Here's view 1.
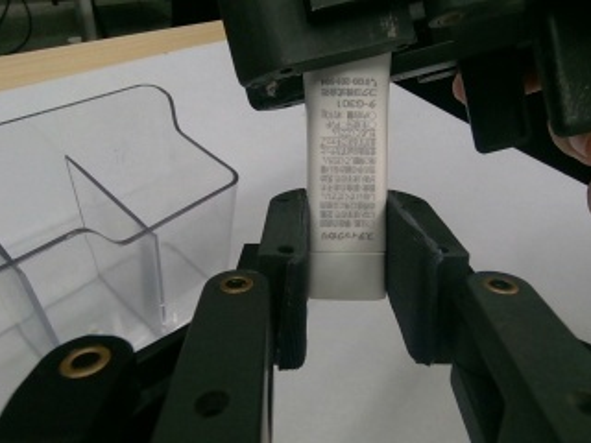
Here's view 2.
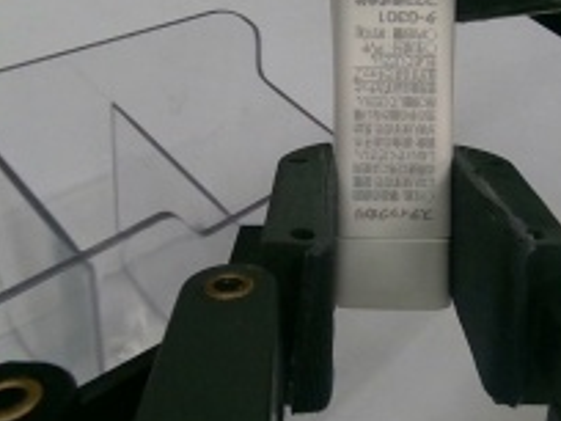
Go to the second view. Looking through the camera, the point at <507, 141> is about 34.4 centimetres away.
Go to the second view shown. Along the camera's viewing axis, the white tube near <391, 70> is 8.4 centimetres out.
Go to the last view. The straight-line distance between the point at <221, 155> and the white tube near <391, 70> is 13.4 centimetres.
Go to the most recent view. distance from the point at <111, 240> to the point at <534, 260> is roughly 8.3 centimetres
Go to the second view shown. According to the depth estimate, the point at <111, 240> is 12.3 centimetres from the camera.
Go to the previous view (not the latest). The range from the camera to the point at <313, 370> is 20.6 centimetres.
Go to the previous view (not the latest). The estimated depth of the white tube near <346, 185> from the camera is 8.7 centimetres.
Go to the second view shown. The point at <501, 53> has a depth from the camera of 41.7 centimetres.
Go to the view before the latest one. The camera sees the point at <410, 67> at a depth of 13.0 centimetres.
